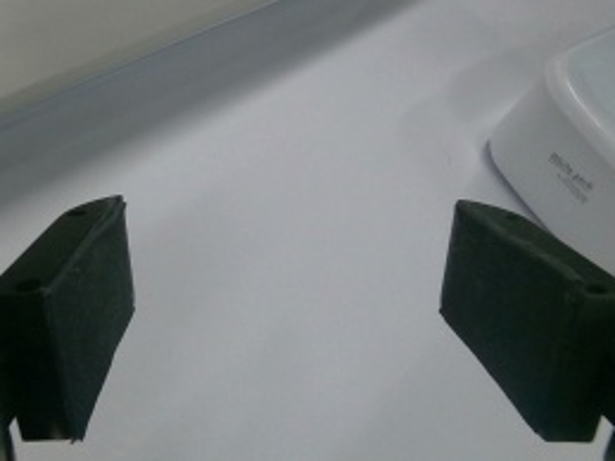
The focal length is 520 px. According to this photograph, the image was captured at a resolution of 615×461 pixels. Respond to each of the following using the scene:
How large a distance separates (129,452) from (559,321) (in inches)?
6.05

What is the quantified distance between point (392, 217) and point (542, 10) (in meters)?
0.262

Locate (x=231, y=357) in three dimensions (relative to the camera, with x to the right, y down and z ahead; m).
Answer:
(-0.031, 0.052, 0.206)

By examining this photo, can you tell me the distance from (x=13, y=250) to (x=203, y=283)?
78mm

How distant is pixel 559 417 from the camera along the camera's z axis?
0.084 metres

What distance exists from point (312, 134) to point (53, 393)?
22.4 centimetres

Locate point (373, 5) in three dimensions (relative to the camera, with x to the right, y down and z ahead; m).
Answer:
(0.043, -0.150, 0.356)

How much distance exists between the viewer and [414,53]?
13.54 inches

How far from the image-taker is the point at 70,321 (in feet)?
0.248

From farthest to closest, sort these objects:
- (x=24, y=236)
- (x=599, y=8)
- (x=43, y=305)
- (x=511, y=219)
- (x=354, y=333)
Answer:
1. (x=599, y=8)
2. (x=354, y=333)
3. (x=24, y=236)
4. (x=511, y=219)
5. (x=43, y=305)

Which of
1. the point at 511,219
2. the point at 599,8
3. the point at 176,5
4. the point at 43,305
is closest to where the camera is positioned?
the point at 43,305

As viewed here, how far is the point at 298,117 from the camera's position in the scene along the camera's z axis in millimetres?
283

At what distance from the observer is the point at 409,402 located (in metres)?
0.223

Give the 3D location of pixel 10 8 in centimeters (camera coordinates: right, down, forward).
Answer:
(-14.3, -10.7, 23.6)

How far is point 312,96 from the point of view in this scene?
0.295m

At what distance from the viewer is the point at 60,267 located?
0.075m

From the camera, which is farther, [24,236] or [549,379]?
[24,236]

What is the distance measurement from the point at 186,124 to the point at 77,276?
18.9 centimetres

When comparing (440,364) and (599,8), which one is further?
(599,8)

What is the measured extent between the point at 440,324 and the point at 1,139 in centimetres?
21.8

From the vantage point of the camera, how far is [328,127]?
0.288m

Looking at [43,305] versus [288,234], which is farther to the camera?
[288,234]

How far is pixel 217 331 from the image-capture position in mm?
210
